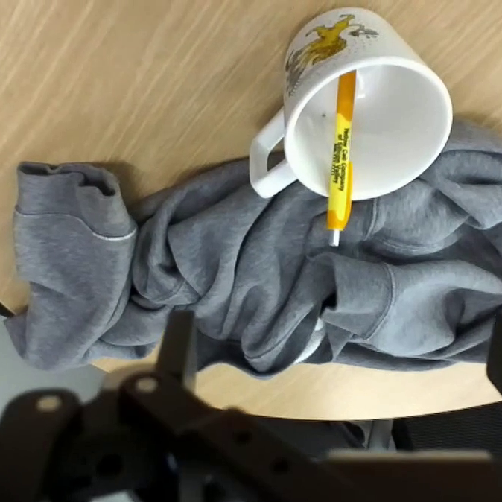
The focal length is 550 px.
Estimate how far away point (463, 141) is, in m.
0.386
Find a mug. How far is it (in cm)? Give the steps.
Location: (401, 123)
Edges: (264, 198), (412, 51)
Apparent size = sqrt((412 - 264)^2 + (198 - 51)^2) = 209 px
Physical size ≈ 11.6 cm
Distance = focal length * physical size / apparent size = 550 * 11.6 / 209 = 30.5 cm
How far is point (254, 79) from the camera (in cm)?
36.9
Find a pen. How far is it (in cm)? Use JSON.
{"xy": [340, 157], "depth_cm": 31.3}
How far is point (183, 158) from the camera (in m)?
0.414
